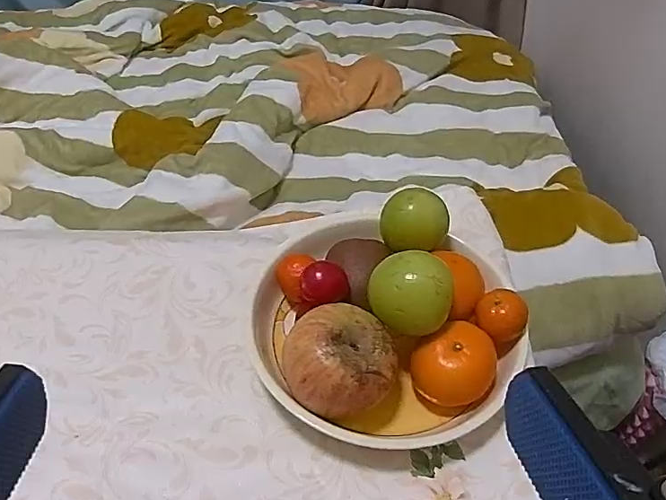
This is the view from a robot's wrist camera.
Operator: Is the width of the blotchy red apple seen at (337, 355) small enough for fingers that open to 0.17m? (yes/no)
Robot: Yes
Operator: The bowl seen at (267, 315) needs to end up where the blotchy red apple seen at (337, 355) is; how far left/right, up/down and forward/back should it go by the camera's axes?
Robot: 0.041m right; 0.008m down; 0.088m back
